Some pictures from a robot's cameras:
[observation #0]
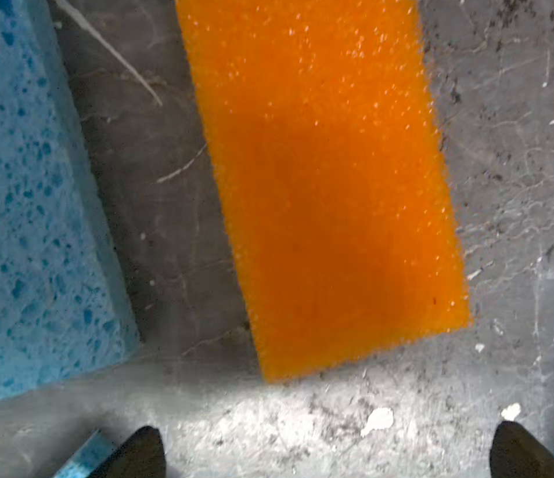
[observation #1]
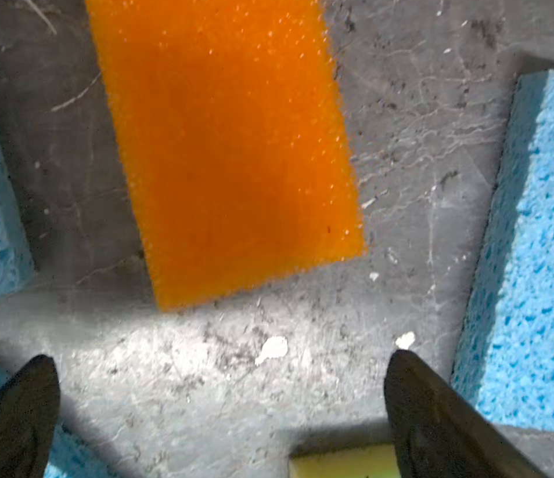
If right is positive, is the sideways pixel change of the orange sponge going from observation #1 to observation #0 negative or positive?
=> positive
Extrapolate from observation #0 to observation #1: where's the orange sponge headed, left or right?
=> left
